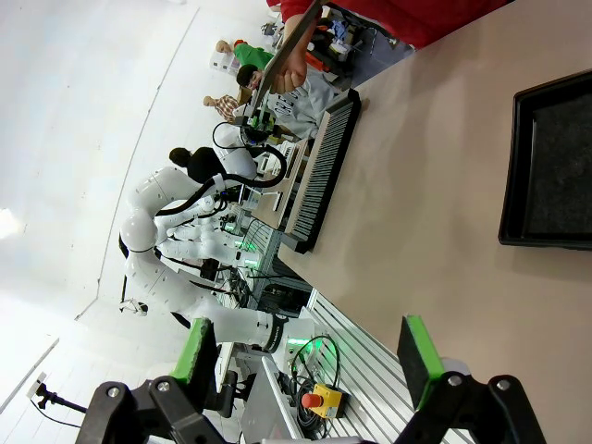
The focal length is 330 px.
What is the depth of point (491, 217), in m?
0.361
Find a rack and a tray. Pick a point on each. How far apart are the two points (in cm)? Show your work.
Rack: pixel (323, 166), depth ≈ 96.8 cm
Tray: pixel (511, 166), depth ≈ 31.3 cm
Offset across the image ≈ 19.8 cm
Depth offset = 96.8 − 31.3 = 65.5 cm
Total distance = √(offset across the image² + depth offset²) = √(19.8² + 65.5²) = 68.4 cm
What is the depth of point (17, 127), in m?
3.765
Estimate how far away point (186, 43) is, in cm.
452.0
